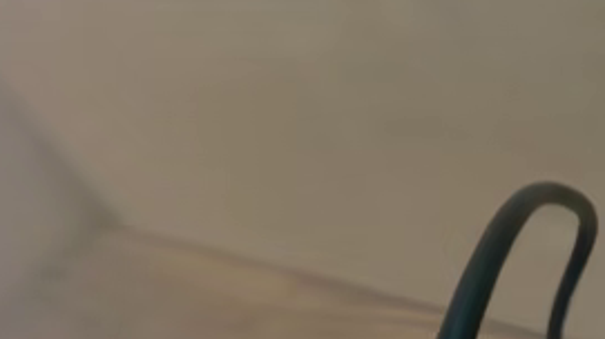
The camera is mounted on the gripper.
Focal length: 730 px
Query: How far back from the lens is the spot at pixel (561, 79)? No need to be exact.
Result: about 33 centimeters
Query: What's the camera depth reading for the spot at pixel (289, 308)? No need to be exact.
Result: about 72 centimeters
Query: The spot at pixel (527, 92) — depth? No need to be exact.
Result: about 36 centimeters
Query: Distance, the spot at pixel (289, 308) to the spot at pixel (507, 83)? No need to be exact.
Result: about 42 centimeters
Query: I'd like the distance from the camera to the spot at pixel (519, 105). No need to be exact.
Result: about 37 centimeters
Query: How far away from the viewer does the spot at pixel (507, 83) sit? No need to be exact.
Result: about 36 centimeters
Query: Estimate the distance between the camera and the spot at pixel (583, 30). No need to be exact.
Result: about 30 centimeters
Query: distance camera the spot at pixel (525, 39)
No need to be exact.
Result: about 33 centimeters
